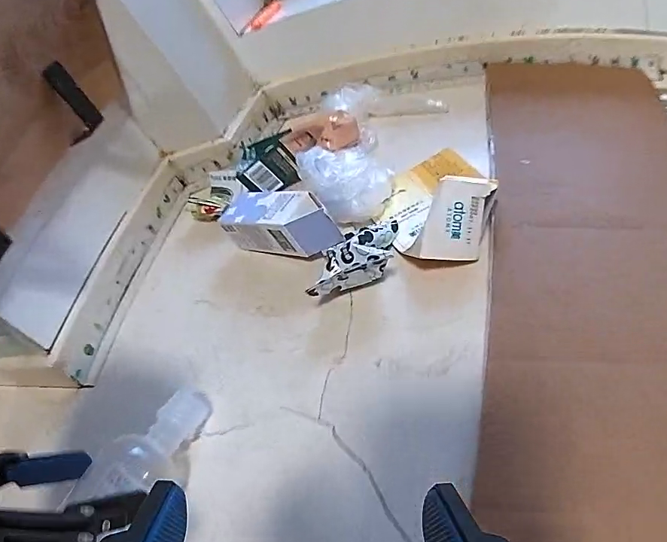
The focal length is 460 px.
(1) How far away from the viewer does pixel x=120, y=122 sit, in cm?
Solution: 48 cm
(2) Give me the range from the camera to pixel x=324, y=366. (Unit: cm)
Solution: 29 cm
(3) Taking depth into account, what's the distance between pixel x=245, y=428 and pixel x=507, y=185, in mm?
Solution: 250 mm
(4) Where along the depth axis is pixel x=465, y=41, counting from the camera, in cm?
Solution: 45 cm
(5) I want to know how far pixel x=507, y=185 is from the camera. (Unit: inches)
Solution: 13 in
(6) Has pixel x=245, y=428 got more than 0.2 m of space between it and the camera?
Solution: yep
